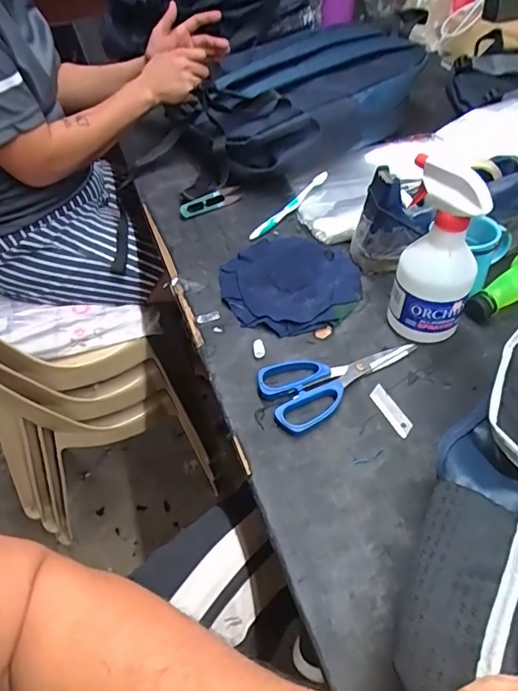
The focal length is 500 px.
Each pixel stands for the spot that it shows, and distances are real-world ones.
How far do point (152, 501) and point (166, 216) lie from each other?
0.837 metres

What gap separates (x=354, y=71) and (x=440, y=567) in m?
0.777

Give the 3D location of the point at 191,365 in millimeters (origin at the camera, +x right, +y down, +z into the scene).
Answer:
(-166, 50, 1231)

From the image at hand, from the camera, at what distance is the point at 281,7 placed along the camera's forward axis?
3.811 feet

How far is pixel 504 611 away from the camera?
27.5cm

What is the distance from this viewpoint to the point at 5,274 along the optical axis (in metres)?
0.832

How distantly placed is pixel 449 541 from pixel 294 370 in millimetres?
242

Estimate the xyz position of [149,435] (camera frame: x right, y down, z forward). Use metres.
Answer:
(-0.305, 0.249, 1.377)

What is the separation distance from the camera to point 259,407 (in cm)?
50.0

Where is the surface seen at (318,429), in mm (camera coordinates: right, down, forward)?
(58, 82, 484)

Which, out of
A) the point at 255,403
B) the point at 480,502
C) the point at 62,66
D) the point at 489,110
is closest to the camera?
the point at 480,502

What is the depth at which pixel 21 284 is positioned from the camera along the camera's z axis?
33.40 inches

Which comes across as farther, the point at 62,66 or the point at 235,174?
the point at 62,66

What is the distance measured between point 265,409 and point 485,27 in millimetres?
1008

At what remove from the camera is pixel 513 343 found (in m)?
0.425

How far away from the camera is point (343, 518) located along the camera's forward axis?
42.5 cm

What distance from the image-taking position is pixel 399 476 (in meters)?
0.451

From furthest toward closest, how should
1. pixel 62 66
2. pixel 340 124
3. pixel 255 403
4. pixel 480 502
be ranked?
pixel 62 66
pixel 340 124
pixel 255 403
pixel 480 502

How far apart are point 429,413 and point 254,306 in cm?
23.2

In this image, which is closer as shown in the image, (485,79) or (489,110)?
(489,110)

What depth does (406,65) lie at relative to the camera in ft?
2.676

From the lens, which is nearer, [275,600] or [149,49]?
[275,600]

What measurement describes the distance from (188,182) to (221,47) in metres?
0.254
